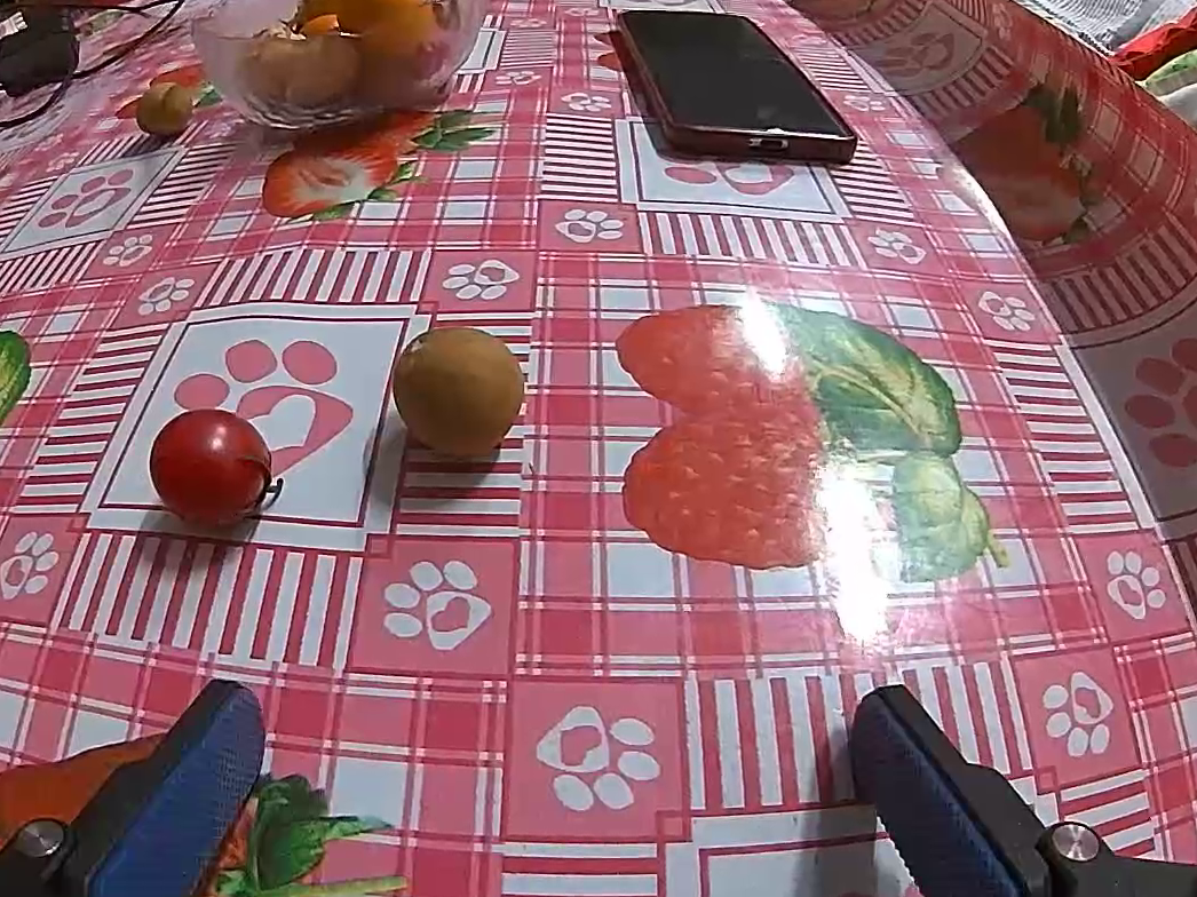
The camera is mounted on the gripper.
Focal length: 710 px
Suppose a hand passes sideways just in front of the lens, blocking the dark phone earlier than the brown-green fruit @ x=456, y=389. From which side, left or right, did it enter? right
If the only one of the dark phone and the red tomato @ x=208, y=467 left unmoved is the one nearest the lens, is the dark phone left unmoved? no
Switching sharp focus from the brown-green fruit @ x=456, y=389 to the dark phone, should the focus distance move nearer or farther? farther
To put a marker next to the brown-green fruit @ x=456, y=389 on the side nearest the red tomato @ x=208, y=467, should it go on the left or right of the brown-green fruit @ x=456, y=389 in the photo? left
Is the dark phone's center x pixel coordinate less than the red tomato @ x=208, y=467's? no
